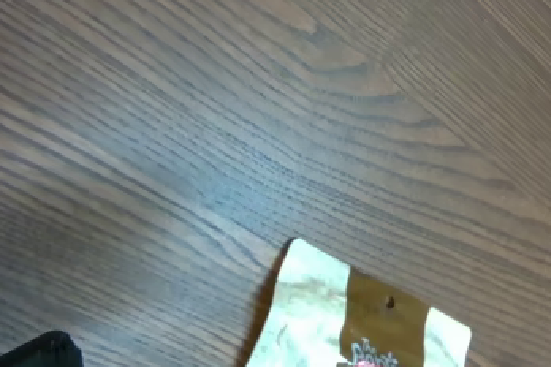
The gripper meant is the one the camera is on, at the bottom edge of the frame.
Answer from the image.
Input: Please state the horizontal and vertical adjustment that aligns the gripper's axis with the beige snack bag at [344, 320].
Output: right: 0.1 cm, down: 12.4 cm
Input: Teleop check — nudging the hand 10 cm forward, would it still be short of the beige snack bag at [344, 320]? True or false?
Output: true
